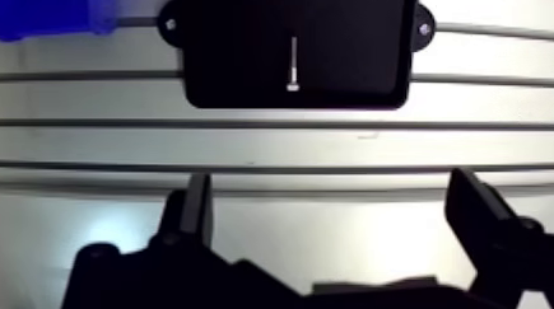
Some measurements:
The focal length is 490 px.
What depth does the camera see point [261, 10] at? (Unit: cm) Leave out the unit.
39.8
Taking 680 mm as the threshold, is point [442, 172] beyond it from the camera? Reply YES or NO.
NO.
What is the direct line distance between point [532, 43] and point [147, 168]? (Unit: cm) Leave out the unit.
40.8
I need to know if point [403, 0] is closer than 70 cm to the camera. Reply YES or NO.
YES.
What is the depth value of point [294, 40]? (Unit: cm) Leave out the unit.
40.9
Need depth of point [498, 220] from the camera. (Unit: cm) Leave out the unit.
13.8
